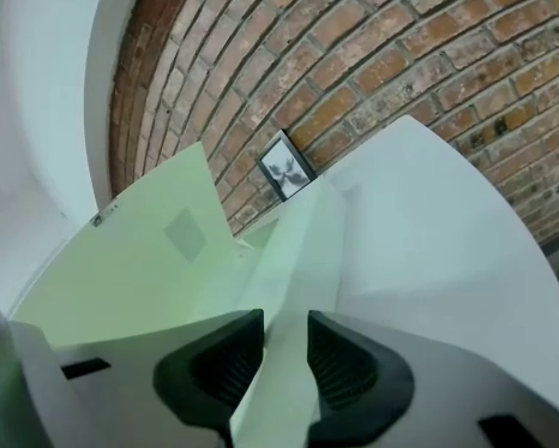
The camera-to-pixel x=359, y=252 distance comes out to 16.9 cm.
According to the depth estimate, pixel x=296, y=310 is 12.4 cm from the camera.
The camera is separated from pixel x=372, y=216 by 18.8 cm.
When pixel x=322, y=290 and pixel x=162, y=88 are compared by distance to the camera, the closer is pixel x=322, y=290.
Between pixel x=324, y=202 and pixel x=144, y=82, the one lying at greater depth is pixel x=144, y=82.
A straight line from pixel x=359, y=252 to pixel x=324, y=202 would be 6.9 cm long.
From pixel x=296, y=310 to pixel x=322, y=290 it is 3.2 cm.
